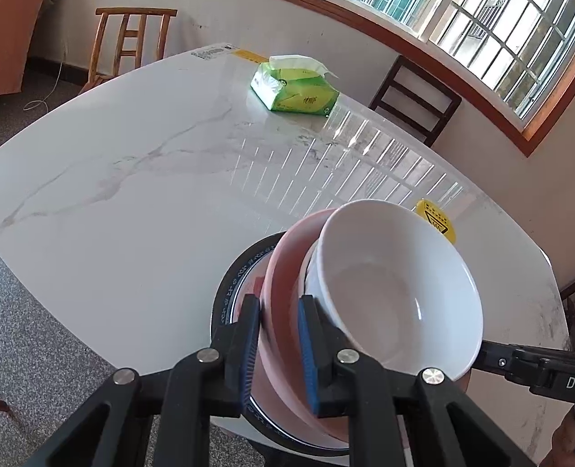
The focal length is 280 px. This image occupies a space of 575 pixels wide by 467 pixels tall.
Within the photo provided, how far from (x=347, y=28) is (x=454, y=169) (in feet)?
2.458

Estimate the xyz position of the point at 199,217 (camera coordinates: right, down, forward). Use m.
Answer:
(-0.086, -0.016, 0.262)

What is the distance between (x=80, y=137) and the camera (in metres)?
0.260

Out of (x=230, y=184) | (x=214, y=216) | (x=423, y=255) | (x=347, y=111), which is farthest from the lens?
(x=347, y=111)

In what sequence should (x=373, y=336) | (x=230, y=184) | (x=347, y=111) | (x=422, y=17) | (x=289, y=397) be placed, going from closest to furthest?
(x=289, y=397) < (x=373, y=336) < (x=230, y=184) < (x=347, y=111) < (x=422, y=17)

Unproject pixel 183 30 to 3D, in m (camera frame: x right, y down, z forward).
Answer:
(-0.504, -0.999, 1.026)

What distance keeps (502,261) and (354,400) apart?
60.2 centimetres

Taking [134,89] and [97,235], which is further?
[134,89]

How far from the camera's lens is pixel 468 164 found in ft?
3.750

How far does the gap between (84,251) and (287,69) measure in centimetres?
41.3

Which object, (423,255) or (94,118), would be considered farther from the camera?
(94,118)

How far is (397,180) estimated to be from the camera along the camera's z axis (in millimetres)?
455

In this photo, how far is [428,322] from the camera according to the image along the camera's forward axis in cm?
15.4

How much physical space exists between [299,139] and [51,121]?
37.8cm

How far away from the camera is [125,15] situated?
812 mm

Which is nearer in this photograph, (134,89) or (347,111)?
(134,89)

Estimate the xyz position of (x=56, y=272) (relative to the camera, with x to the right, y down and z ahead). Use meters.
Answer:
(-0.194, 0.034, 0.172)

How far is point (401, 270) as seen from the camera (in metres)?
0.169

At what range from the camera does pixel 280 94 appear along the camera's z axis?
1.354ft

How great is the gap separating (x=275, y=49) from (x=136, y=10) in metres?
0.702

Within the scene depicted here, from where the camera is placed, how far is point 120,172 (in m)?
0.255

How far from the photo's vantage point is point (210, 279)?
0.229 meters

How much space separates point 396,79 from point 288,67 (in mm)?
823
